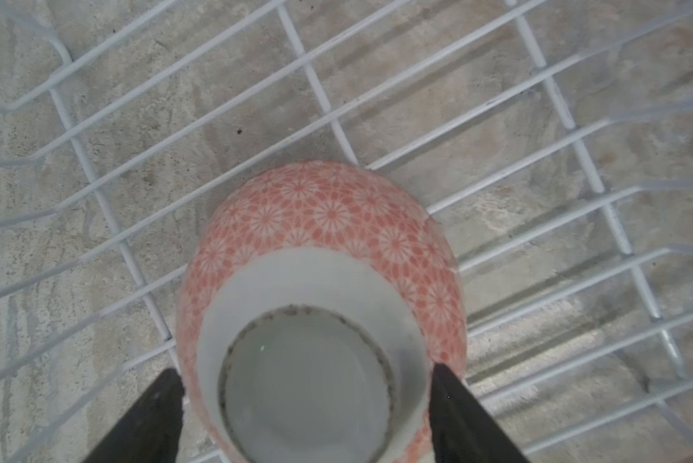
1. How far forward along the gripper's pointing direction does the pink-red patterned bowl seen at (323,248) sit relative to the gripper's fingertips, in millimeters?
Roughly 23 millimeters.
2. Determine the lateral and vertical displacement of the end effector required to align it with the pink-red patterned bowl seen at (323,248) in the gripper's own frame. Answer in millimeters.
8 millimeters to the right and 26 millimeters up.
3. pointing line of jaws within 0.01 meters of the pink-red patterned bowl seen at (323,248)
No.
